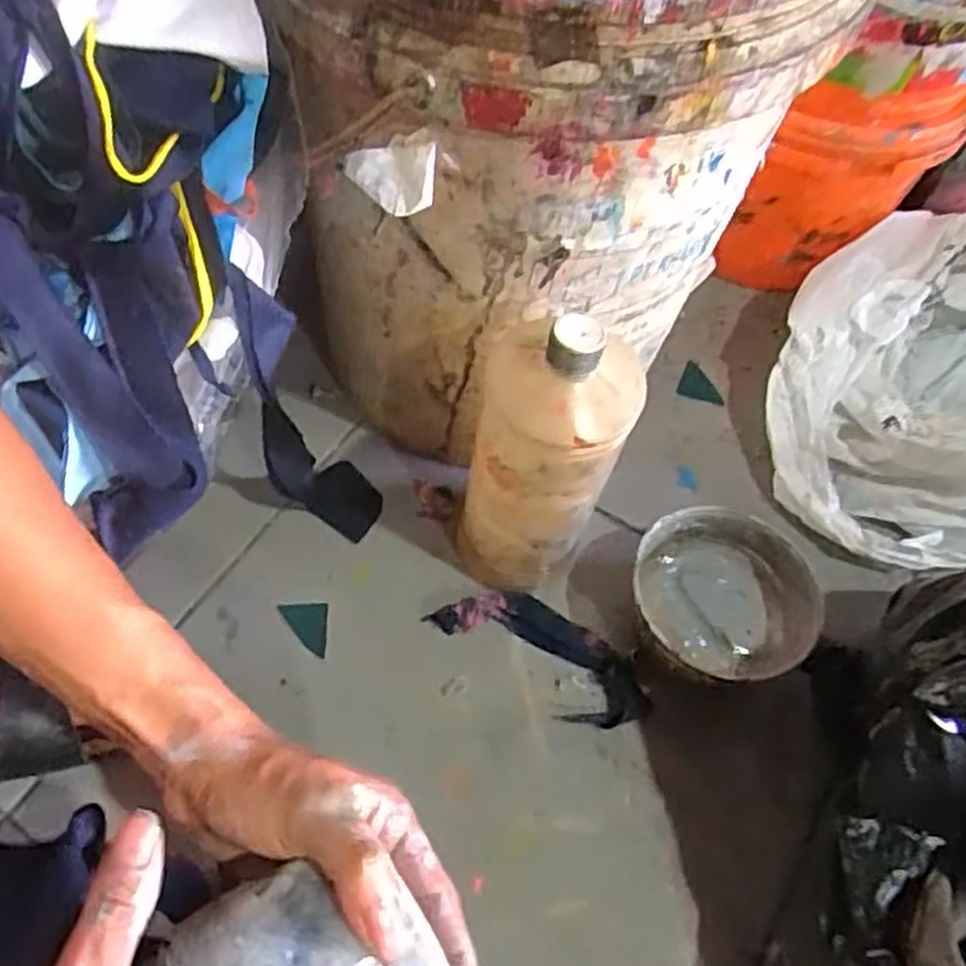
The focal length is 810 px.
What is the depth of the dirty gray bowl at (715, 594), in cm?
53.3
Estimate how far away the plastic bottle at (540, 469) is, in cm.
49.6
